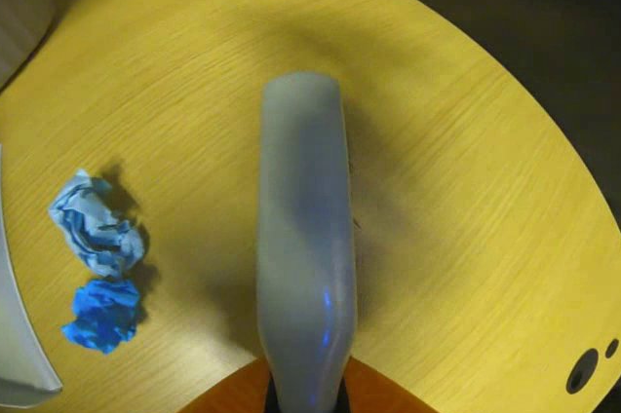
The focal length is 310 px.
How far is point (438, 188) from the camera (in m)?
0.167
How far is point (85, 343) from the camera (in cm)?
12.2
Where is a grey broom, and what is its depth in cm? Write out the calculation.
Position in the image: (304, 254)
Opposite edges: (257, 320), (355, 317)
Span in the image = sqrt((355 - 257)^2 + (320 - 317)^2) = 98 px
Actual span ≈ 3.3 cm
Depth = focal length * actual span / span in the image = 310 * 3.3 / 98 = 10.4 cm
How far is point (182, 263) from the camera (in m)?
0.150
